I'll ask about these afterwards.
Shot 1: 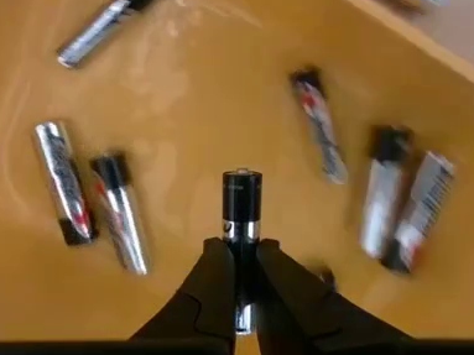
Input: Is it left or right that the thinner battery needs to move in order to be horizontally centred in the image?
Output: right
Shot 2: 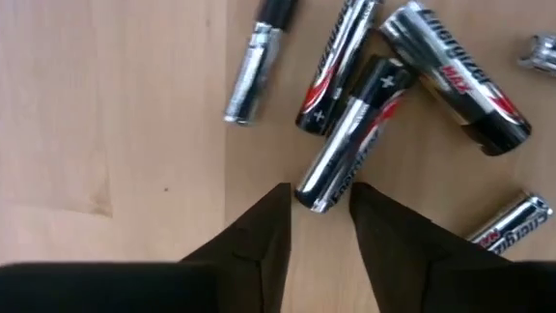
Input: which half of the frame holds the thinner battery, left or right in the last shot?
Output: right
